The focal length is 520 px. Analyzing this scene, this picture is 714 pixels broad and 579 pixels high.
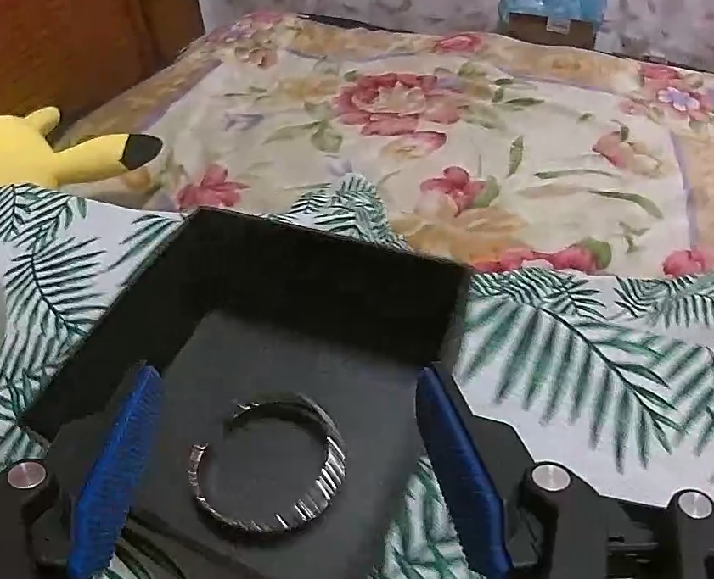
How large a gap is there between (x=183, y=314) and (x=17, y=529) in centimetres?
18.1

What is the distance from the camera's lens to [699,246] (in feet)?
2.150

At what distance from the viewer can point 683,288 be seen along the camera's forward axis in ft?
1.730

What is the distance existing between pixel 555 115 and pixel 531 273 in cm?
47.8

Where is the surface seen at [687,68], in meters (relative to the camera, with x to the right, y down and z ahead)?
(1.209, -0.738, 1.472)

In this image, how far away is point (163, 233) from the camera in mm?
307

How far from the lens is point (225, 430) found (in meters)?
0.211

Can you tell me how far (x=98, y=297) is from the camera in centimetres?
27.3

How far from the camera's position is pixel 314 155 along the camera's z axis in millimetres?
862

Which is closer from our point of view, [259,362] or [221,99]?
[259,362]

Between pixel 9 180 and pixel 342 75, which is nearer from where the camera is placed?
pixel 9 180

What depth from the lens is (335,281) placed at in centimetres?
22.1

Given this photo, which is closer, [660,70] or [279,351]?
[279,351]

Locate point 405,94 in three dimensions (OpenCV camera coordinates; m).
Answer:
(0.106, -0.396, 1.019)

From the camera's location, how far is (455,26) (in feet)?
5.879

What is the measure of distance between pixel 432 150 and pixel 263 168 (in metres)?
0.287

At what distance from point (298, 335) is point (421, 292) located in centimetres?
6.8
